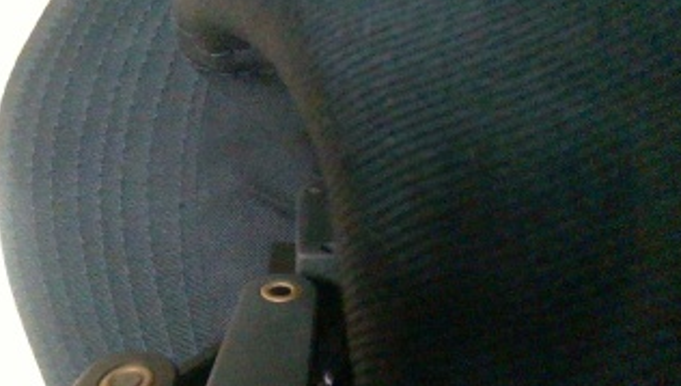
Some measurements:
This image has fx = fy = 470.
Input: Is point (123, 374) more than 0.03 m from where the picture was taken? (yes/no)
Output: yes
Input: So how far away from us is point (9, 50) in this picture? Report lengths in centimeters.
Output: Point (9, 50) sits about 20.5 cm away.
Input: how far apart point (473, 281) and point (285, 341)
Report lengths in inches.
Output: roughly 1.1 in
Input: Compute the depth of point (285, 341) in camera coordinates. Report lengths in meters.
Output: Close to 0.068 m.
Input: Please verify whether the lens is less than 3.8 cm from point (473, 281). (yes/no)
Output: no
